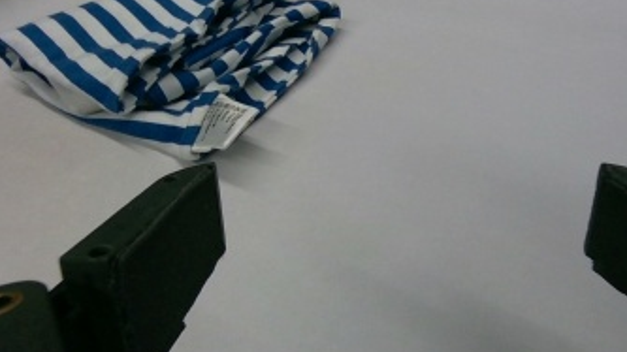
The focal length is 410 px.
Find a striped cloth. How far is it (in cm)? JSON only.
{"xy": [172, 59], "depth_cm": 22.0}
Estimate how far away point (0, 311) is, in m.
0.054
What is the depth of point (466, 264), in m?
0.146
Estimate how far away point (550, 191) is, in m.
0.165
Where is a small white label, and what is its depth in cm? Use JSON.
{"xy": [230, 115], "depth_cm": 18.6}
